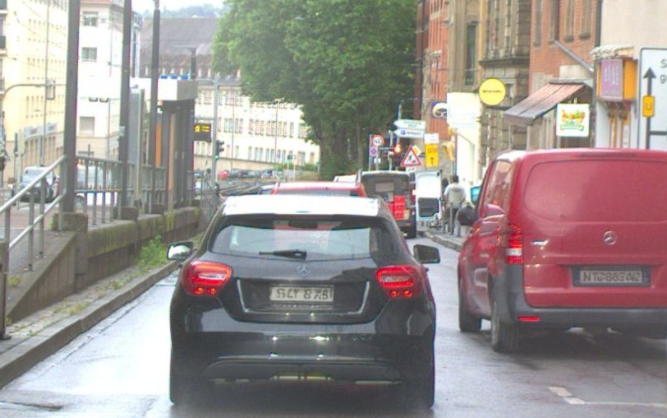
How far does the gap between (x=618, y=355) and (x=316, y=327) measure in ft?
25.1

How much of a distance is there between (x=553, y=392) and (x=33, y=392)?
3877 mm

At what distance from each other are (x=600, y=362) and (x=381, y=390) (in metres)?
6.43

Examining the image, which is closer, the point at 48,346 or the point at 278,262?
the point at 278,262

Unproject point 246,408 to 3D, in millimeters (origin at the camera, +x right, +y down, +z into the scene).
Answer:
(-555, 1258, 17892)

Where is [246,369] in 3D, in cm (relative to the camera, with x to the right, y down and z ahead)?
(-55, 101, 1783)

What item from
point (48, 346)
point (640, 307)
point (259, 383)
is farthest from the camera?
point (640, 307)

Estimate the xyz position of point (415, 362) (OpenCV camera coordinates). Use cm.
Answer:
(52, 97, 1786)

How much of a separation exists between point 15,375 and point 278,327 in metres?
2.53

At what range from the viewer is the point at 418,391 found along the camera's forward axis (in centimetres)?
1790

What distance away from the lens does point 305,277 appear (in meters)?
17.9

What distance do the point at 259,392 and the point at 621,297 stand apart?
7115 mm

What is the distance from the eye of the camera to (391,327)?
17779 millimetres

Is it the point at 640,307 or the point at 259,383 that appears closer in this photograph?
the point at 259,383

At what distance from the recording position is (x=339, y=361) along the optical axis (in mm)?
17793

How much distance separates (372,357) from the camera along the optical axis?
17.8 m

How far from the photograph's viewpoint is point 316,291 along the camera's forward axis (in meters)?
17.9

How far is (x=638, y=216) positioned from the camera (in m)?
24.5

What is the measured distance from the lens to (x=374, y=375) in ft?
58.1

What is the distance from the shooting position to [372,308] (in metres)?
17.6

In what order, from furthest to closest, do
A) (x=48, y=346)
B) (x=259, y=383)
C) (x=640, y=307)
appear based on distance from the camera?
1. (x=640, y=307)
2. (x=48, y=346)
3. (x=259, y=383)

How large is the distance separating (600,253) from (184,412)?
697 centimetres
